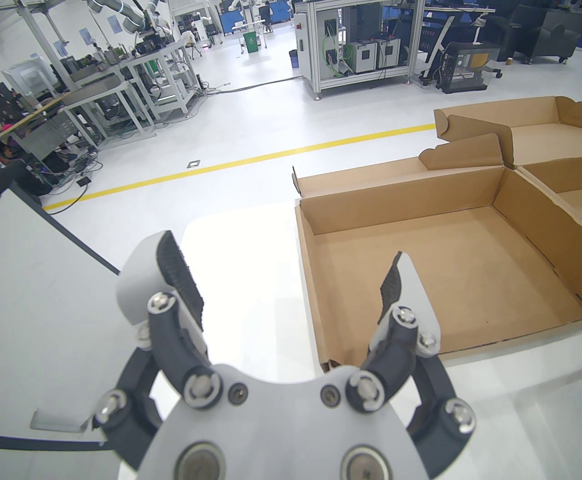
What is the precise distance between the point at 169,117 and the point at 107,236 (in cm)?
243.9

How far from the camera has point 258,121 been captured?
2545 mm

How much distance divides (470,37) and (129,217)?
381.1cm

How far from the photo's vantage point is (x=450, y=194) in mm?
324

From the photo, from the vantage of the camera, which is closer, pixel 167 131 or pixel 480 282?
pixel 480 282

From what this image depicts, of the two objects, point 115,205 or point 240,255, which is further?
point 115,205

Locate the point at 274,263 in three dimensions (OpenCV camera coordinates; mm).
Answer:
(-14, 32, 350)

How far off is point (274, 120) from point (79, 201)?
7.465 ft

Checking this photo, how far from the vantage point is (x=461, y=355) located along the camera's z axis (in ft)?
0.677

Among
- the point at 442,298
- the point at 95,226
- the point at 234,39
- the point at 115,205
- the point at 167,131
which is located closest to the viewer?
the point at 442,298

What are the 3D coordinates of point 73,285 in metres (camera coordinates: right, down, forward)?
(-0.437, 0.089, 0.428)

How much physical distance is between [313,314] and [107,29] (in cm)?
646.9

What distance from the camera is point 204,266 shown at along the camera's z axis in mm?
364

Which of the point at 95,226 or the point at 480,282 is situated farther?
the point at 95,226

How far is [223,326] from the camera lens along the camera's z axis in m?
0.293

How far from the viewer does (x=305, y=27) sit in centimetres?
225.3

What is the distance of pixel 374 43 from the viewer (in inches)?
89.77

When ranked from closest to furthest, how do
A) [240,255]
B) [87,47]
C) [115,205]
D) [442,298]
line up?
[442,298], [240,255], [115,205], [87,47]

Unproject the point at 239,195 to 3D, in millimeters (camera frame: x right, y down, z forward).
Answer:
(-340, -371, 1684)

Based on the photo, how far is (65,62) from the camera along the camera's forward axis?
8.988 ft

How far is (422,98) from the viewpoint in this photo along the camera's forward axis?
88.56 inches

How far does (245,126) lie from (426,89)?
7.043ft

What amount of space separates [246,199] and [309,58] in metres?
2.048
